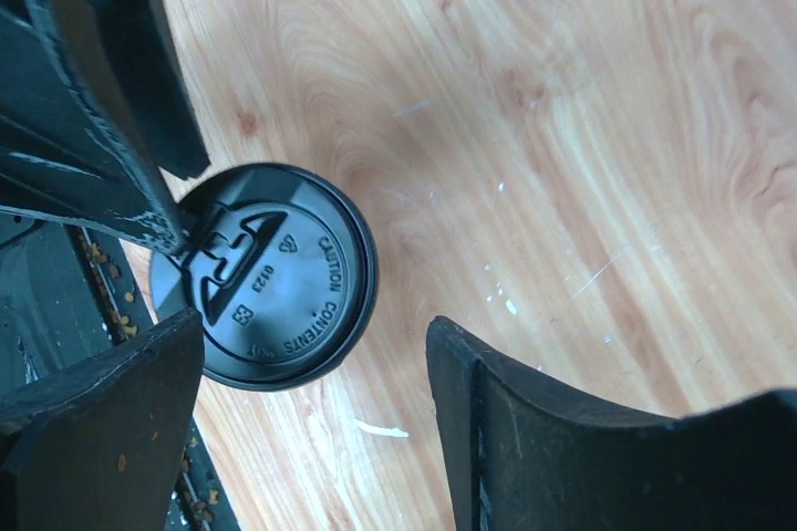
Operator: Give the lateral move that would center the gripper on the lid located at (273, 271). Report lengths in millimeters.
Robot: Left: 16 mm.
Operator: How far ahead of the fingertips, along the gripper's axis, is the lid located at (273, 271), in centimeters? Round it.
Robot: Approximately 3 cm.
